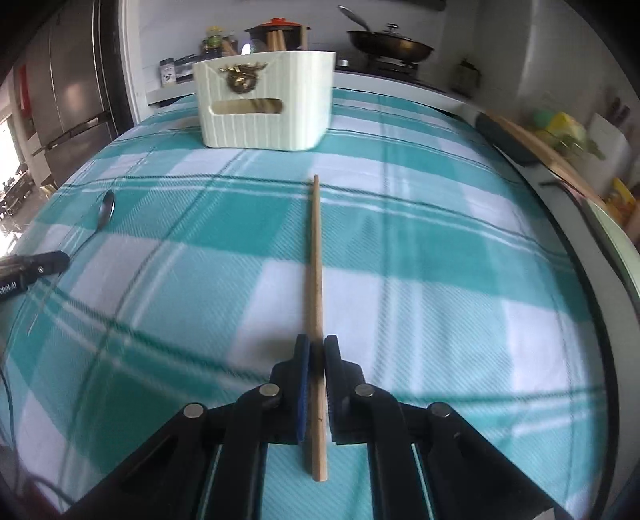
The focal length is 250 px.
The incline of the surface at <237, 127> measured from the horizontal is 90 deg.
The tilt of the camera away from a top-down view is 40 deg.
